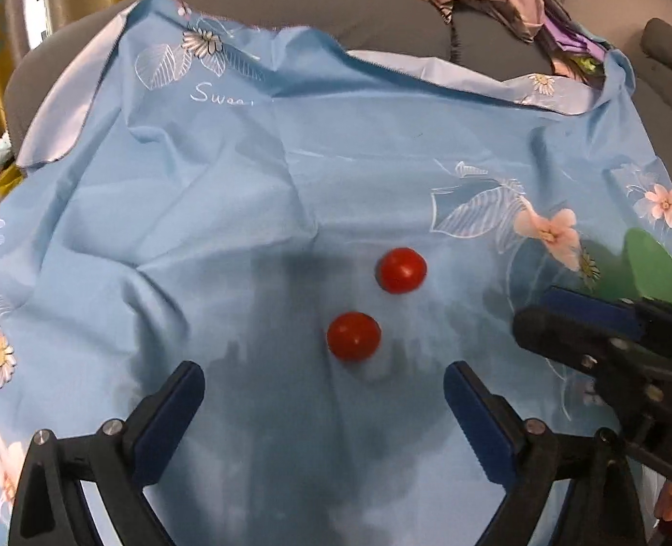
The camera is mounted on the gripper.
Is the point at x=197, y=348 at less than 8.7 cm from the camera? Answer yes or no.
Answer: no
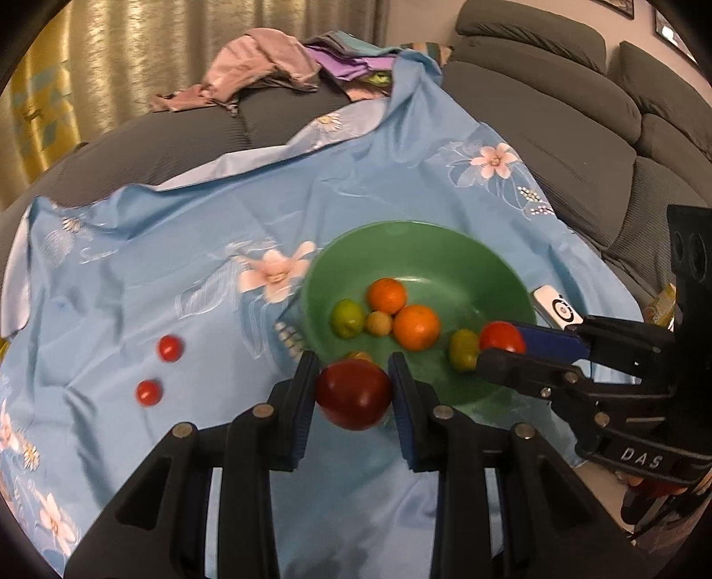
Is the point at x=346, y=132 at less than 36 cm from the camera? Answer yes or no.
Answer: no
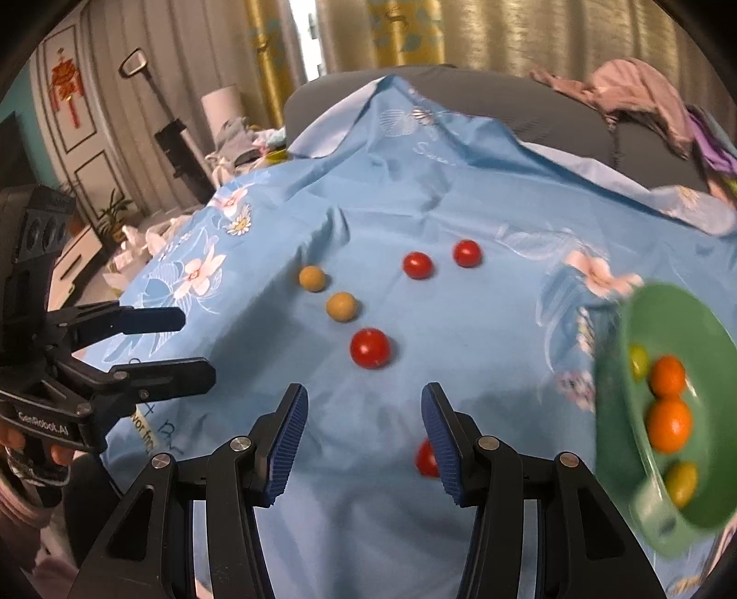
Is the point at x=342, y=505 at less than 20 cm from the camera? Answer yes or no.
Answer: yes
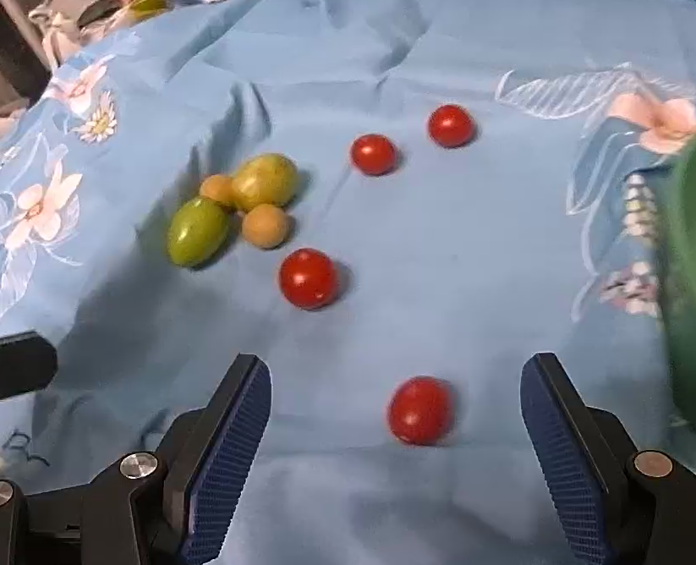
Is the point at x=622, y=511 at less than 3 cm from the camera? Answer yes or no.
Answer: no
